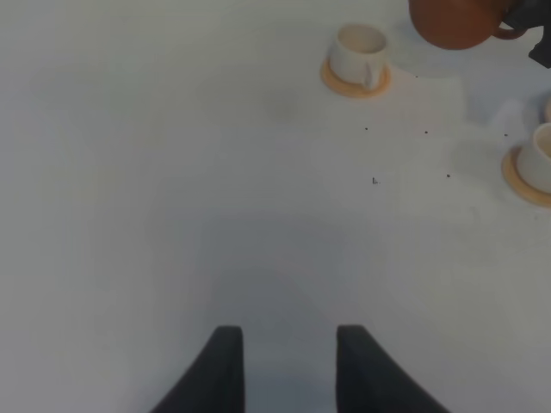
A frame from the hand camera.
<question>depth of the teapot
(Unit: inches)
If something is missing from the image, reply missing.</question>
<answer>Around 18.6 inches.</answer>
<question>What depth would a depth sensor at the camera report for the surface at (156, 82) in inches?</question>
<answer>Depth: 22.1 inches.</answer>
